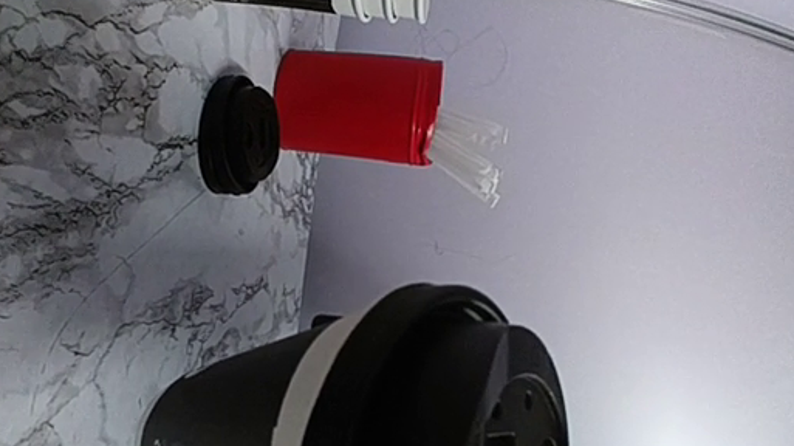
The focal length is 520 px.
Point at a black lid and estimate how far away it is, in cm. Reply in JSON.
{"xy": [237, 124], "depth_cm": 34.3}
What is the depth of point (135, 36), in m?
0.237
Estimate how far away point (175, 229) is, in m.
0.322
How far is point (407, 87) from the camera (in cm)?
45.6
